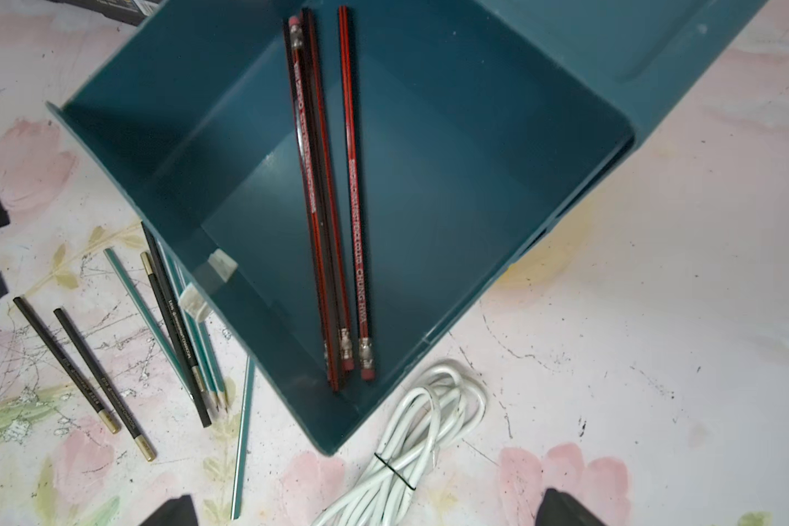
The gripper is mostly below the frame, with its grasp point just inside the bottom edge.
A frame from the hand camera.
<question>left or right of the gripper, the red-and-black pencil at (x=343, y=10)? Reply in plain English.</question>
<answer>With respect to the fingers, the red-and-black pencil at (x=343, y=10) is located on the left.</answer>
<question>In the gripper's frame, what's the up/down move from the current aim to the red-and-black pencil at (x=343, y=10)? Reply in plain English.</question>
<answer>In the wrist view, the vertical jog that puts the tool tip in line with the red-and-black pencil at (x=343, y=10) is 13.3 cm up.</answer>
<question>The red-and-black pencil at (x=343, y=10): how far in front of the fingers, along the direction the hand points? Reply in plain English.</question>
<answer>The axial distance from the jaws to the red-and-black pencil at (x=343, y=10) is 19.0 cm.</answer>
